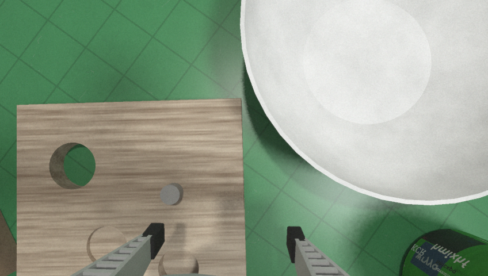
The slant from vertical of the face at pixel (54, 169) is 0 deg.
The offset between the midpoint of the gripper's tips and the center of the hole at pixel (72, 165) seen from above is 4.9 inches.
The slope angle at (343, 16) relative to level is 0 deg.
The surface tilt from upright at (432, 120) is 48 deg.
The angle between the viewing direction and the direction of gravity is 2 deg.
